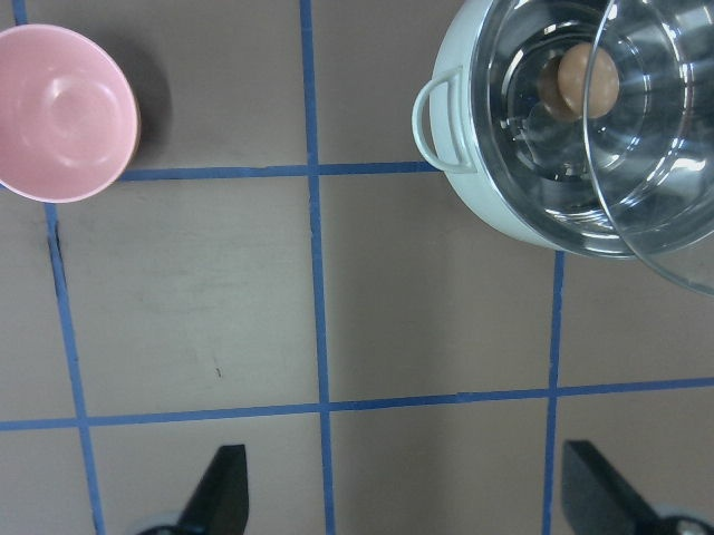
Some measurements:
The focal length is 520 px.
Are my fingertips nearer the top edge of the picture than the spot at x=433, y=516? yes
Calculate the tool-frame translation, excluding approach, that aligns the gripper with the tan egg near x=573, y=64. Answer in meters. right 0.155 m, up 0.192 m
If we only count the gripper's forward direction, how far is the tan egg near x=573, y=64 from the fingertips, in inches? roughly 10.4 in
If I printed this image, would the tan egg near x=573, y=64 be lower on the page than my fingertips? no
